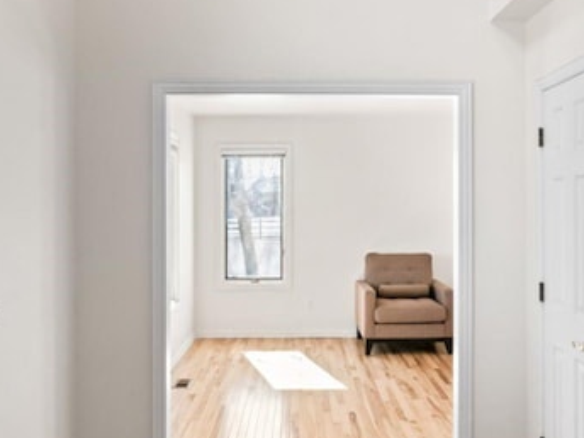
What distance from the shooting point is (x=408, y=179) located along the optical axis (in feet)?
25.3

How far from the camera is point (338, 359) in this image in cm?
667

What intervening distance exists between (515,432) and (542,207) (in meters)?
1.12

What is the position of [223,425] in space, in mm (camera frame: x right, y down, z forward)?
(-448, 1348, 4599)

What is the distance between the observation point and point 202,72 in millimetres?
3448

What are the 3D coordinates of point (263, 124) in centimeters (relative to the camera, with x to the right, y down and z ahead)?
(-30, -103, 775)

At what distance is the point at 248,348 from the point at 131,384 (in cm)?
379

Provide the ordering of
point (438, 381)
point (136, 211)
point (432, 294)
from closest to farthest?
point (136, 211) < point (438, 381) < point (432, 294)

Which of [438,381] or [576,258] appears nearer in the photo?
[576,258]

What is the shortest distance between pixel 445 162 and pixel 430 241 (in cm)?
90

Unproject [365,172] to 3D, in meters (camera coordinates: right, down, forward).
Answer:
(0.82, -0.51, 7.73)

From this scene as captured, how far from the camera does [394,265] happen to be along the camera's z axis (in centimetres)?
730

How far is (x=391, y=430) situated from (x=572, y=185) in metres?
2.25

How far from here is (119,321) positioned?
3462 millimetres

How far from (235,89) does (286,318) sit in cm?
469

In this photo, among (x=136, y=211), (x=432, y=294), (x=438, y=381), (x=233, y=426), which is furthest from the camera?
(x=432, y=294)

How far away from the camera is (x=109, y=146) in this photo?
11.3 feet

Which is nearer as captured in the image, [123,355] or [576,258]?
[576,258]

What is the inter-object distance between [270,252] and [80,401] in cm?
447

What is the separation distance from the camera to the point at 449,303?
667 centimetres

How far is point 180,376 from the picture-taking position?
607 cm

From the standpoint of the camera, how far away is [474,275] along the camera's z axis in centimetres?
342

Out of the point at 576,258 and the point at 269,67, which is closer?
the point at 576,258
